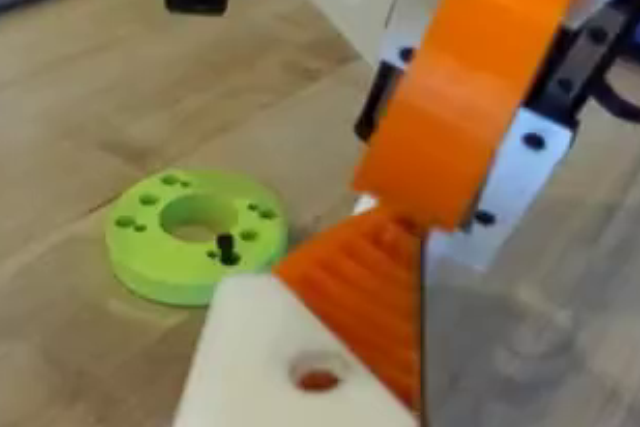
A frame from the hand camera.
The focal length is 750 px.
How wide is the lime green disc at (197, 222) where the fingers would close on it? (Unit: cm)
I'd put it at 8.6 centimeters.
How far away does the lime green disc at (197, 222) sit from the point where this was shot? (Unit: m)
Around 0.404 meters.
